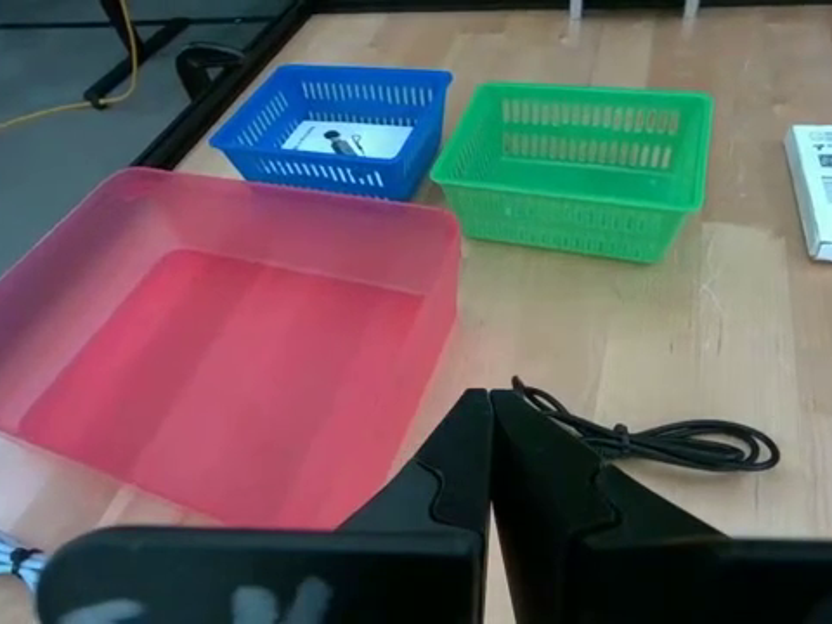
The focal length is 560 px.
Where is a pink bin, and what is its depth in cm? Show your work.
Position in the image: (200, 345)
Edge pixels: (124, 481), (244, 183)
Apparent size = sqrt((244 - 124)^2 + (481 - 183)^2) = 321 px
Real size: about 19.0 cm
Depth = focal length * real size / apparent size = 560 * 19.0 / 321 = 33.1 cm
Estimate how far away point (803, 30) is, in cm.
48.7
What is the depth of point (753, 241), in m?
0.345
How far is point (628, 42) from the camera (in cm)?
52.0
